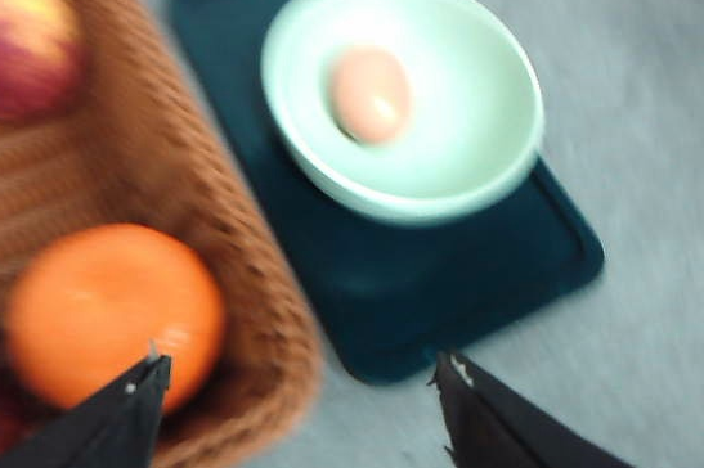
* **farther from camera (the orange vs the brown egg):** the brown egg
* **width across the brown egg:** 5 cm
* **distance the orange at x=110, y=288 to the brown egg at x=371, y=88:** 20 cm
